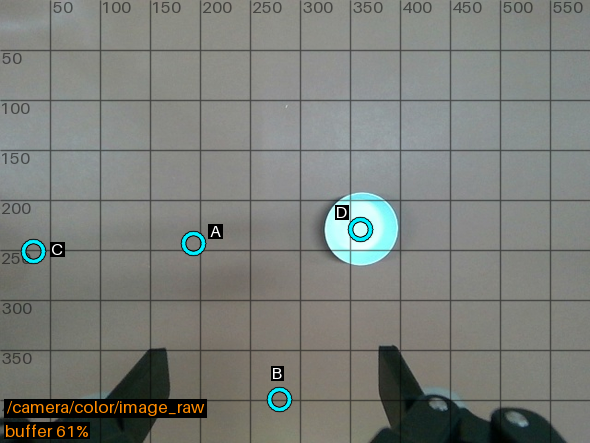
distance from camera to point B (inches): 26.7
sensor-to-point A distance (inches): 25.1
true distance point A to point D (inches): 11.8
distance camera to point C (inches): 25.4
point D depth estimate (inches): 24.6
